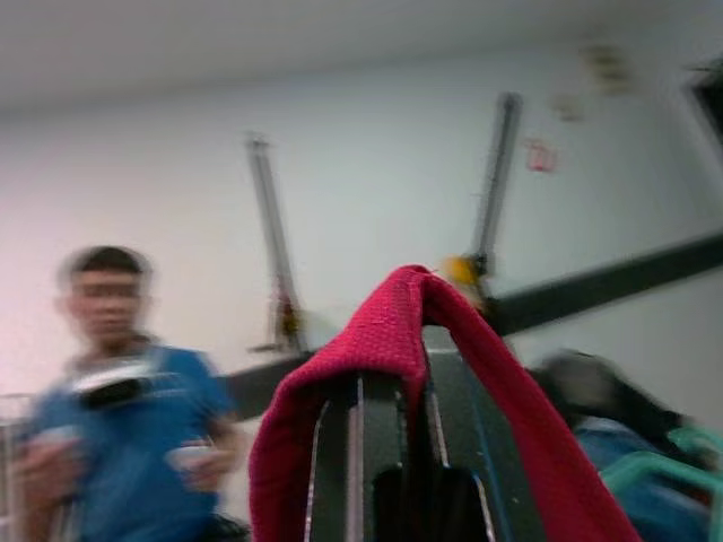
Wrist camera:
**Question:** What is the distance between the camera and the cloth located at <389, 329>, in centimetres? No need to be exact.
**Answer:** about 8 cm

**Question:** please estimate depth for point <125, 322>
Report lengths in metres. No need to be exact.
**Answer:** about 1.13 m

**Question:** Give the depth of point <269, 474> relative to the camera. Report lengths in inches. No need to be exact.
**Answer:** about 3 in

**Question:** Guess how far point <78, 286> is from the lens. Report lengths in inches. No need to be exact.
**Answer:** about 44 in

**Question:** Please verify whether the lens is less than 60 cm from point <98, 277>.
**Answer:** nope

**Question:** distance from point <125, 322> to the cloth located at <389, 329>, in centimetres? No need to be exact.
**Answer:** about 120 cm

